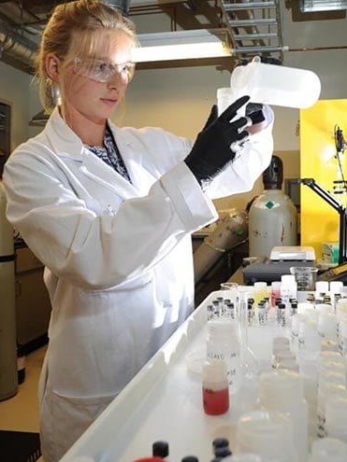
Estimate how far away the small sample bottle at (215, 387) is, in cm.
62.3
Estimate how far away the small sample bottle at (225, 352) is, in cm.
73.5
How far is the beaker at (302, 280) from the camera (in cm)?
156.6
